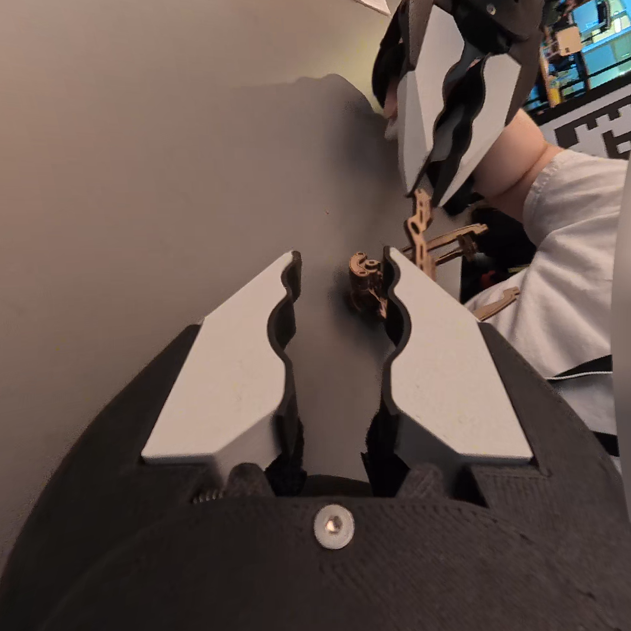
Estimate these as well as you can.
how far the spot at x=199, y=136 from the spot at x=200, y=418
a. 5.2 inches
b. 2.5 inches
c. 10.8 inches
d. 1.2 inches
a
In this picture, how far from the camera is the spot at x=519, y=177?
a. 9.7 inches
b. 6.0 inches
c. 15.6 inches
c
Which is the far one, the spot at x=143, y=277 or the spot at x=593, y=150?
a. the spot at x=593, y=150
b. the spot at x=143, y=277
a
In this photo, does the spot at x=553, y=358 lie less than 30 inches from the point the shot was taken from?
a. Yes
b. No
a
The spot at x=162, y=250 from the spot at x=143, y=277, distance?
0.5 inches
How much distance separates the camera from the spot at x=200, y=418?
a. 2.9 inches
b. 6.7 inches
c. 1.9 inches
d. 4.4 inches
a
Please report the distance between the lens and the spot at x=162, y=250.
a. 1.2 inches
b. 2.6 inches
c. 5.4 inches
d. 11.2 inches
c
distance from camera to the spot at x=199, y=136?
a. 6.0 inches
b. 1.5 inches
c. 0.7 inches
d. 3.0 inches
a
